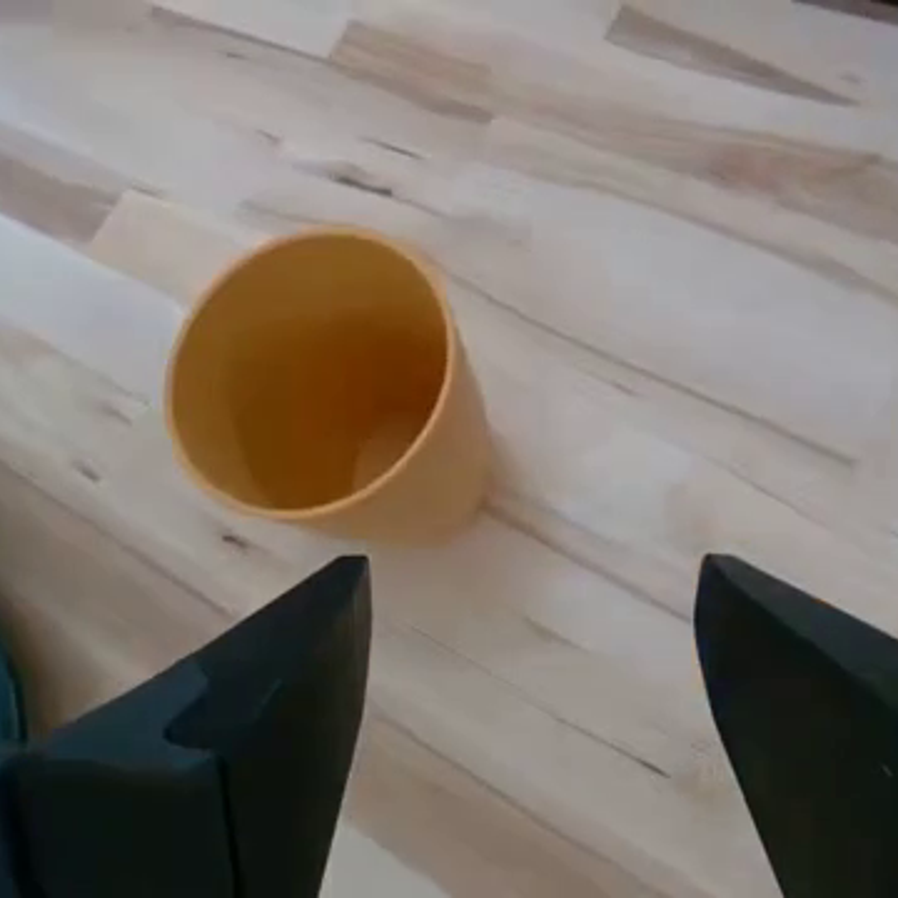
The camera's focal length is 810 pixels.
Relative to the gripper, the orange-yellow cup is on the left.
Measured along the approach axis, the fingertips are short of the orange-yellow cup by 17.3 cm.
